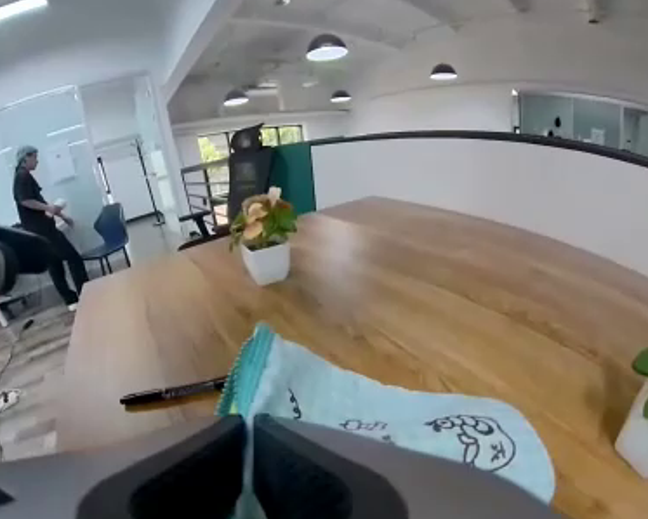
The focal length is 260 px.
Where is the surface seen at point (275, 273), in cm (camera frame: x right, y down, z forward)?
(-7.8, 2.2, 42.6)

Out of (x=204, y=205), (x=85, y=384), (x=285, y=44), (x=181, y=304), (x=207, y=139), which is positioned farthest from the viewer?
(x=207, y=139)

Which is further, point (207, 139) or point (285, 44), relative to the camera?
point (207, 139)

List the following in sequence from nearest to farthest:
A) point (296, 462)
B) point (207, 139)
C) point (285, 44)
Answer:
point (296, 462) → point (285, 44) → point (207, 139)

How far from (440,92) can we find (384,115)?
144.9 centimetres

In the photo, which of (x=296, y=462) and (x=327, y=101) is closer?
(x=296, y=462)

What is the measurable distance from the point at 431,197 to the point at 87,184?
3.599 metres

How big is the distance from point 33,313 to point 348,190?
2.886m

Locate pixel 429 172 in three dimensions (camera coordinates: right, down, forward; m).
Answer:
(0.341, -0.273, 0.843)

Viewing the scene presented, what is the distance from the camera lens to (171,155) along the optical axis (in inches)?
116.64

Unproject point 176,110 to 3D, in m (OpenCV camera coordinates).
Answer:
(-2.531, -2.866, 4.037)

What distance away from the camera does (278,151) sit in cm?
142.1

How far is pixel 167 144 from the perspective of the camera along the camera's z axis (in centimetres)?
290.2

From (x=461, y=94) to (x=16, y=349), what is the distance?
7.402 meters

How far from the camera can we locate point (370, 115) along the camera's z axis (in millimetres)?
6277

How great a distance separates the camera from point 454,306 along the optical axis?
0.364 m

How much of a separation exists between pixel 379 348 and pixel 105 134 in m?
4.546

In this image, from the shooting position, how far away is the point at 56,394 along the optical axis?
2.633ft

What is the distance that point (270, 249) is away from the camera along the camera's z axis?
0.403m

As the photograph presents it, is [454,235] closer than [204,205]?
Yes

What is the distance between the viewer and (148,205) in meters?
4.003

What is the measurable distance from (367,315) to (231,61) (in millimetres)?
5831

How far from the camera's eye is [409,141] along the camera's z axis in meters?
0.858
